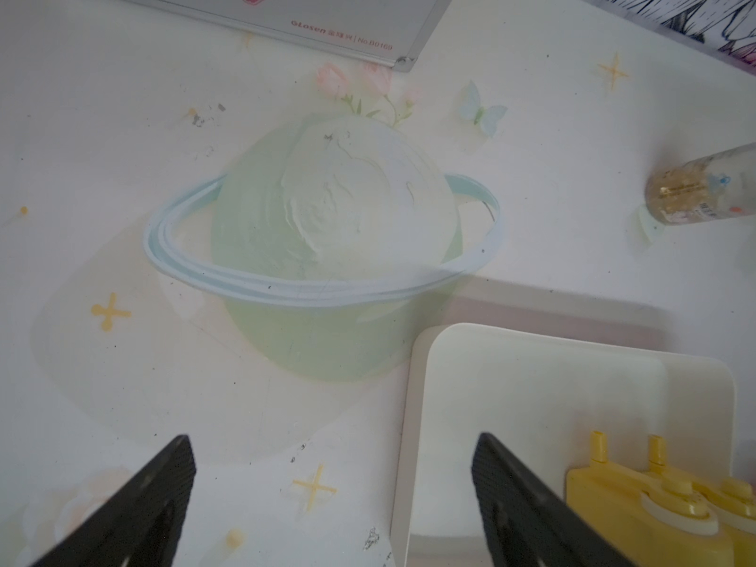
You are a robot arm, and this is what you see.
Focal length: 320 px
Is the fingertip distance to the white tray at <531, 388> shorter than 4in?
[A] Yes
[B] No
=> B
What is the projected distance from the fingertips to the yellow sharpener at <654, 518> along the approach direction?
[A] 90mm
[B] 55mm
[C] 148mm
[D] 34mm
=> B
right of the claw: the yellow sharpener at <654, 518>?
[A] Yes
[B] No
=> A
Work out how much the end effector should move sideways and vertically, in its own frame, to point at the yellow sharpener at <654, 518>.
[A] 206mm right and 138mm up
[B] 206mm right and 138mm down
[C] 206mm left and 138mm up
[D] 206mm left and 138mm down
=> B
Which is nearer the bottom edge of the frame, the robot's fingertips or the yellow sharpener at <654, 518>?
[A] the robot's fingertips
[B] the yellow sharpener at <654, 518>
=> B
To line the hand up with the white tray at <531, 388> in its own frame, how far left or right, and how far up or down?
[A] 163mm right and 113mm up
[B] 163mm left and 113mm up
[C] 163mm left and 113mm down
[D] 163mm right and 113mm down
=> D
